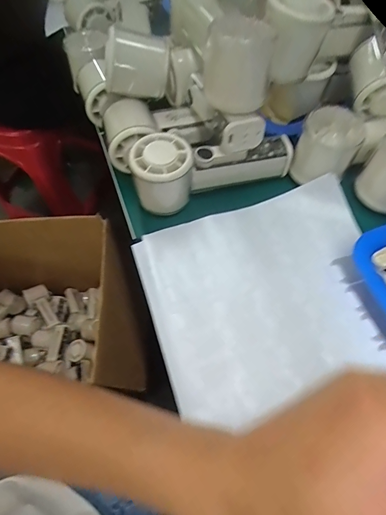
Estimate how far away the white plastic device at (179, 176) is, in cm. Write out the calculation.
Edges: (136, 190), (287, 137)
Actual span ≈ 15.7 cm
Span in the image = √((287 − 136)² + (190 − 137)²) = 160 px
Focal length ≈ 350 px
Depth = focal length × actual span ÷ span in the image = 350 × 15.7 ÷ 160 = 34.3 cm
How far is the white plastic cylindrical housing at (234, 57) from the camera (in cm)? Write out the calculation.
Edges: (238, 14), (238, 114)
Actual span ≈ 8.6 cm
Span in the image = 114 − 14 = 100 px
Depth = focal length × actual span ÷ span in the image = 350 × 8.6 ÷ 100 = 30.1 cm
